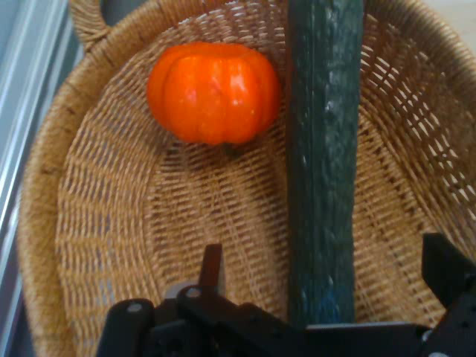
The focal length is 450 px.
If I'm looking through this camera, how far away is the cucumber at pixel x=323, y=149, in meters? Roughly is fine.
0.22
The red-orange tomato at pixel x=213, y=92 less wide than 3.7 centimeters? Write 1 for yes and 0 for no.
0
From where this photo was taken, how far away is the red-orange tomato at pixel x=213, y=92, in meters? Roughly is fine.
0.25
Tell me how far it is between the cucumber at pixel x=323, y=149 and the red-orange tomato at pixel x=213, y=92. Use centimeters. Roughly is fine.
7
